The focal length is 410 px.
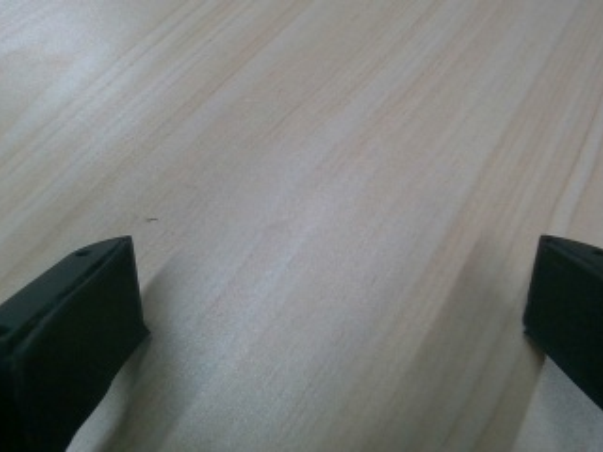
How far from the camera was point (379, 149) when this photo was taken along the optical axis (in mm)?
123

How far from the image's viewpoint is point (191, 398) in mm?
90

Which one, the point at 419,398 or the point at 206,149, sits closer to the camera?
the point at 419,398

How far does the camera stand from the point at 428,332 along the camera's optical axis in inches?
3.88

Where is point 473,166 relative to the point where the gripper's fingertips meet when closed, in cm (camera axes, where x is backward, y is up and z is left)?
(-0.8, 2.5, -4.4)

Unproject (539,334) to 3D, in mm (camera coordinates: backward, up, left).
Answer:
(-90, -24, -52)

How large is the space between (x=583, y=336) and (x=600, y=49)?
0.123m

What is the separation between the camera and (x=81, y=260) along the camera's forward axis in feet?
0.240

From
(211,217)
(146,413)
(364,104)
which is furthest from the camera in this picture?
(364,104)

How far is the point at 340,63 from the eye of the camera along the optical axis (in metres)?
0.140

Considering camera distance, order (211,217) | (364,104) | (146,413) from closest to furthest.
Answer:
1. (146,413)
2. (211,217)
3. (364,104)

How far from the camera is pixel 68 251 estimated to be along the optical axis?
0.105 meters

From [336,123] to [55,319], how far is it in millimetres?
94

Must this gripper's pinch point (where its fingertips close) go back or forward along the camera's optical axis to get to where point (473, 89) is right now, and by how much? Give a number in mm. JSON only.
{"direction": "forward", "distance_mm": 22}

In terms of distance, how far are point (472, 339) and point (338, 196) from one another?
50mm

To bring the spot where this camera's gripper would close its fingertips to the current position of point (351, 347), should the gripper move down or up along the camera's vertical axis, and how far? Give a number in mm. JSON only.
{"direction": "down", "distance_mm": 21}

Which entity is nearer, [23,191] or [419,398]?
[419,398]

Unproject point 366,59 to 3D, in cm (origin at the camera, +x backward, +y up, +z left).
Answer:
(-14.1, 5.7, -2.2)

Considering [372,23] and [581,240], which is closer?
[581,240]

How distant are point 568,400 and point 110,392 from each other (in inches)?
4.05

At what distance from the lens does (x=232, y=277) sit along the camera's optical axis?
103 mm

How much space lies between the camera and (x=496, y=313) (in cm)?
10.1

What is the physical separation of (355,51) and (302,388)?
111mm

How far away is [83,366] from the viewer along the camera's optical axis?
6.7cm

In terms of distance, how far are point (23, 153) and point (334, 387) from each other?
0.110m

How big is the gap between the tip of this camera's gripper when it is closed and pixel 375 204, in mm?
19

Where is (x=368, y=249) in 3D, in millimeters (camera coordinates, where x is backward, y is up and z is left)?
(-108, -6, -17)
